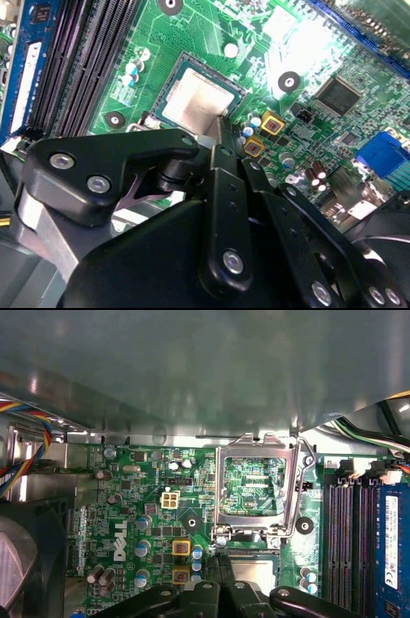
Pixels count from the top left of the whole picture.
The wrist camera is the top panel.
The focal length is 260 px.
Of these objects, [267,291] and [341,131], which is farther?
[341,131]

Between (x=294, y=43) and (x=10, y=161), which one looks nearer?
(x=294, y=43)

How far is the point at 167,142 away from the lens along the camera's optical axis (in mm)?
105

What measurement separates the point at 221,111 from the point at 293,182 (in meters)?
0.08

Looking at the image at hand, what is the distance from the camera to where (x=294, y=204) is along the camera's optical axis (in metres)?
0.11

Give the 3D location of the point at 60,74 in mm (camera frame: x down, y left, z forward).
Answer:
(-44, 81, 143)

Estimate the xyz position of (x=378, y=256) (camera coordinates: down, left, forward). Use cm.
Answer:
(5.3, -8.9, 13.4)

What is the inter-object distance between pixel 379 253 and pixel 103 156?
13.4 cm

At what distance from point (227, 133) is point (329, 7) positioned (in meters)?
0.07

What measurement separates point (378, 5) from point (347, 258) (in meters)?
0.08

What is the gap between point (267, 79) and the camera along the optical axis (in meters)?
0.15

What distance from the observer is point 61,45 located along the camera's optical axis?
13.4cm

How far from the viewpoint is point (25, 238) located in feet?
0.26

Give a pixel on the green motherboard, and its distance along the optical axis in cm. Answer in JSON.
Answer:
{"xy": [210, 35], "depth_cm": 13.5}

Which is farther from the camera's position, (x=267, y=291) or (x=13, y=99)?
(x=13, y=99)

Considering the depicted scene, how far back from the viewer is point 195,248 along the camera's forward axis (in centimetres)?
7.0

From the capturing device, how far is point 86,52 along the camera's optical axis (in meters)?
0.14

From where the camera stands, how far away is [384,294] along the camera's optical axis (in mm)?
86
